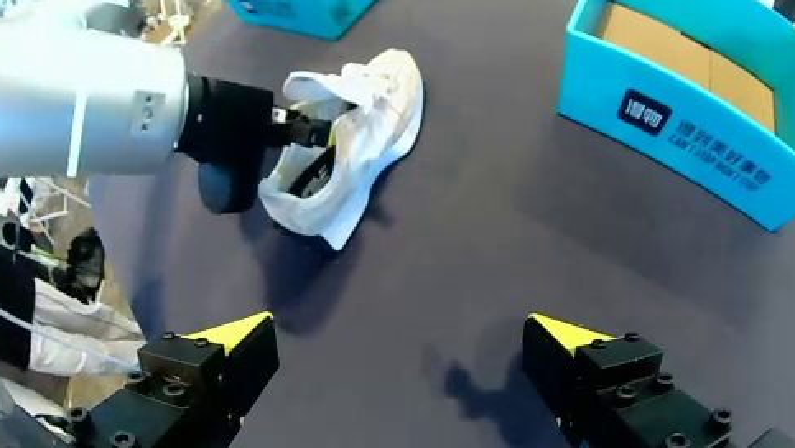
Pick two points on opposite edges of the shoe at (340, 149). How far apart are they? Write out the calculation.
Real span ≈ 21.1 cm
Edge pixels: (319, 235), (363, 64)
Apparent span = √((363 − 319)² + (235 − 64)²) = 177 px
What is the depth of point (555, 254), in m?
0.348
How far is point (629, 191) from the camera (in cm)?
34.7
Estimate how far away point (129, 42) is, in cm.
15.7
